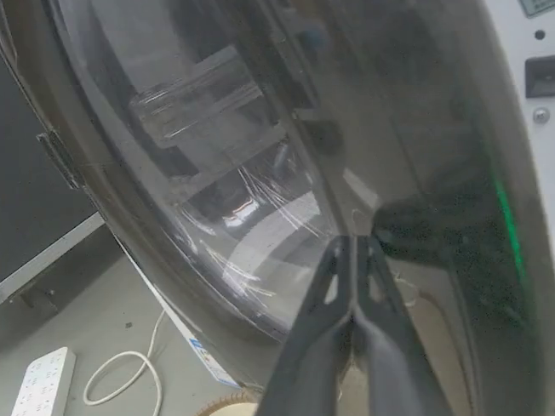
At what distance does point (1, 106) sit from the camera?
1.03m

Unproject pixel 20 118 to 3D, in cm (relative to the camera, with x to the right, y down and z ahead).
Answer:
(-58.9, -20.6, 105.7)

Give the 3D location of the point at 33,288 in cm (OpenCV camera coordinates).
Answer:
(-61.1, 20.5, 113.6)

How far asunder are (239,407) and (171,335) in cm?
44.7

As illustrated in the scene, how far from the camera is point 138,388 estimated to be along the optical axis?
0.83 m

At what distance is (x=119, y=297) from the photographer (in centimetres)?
115.3

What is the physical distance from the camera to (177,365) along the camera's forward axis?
84.2 centimetres

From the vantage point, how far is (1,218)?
1.03 metres

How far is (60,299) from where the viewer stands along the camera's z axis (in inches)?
48.10

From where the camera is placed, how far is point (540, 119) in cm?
22.0

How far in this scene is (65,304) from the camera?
4.024 ft

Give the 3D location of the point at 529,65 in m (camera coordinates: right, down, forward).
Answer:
(0.135, -0.078, 0.210)

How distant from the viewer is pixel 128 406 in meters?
0.80
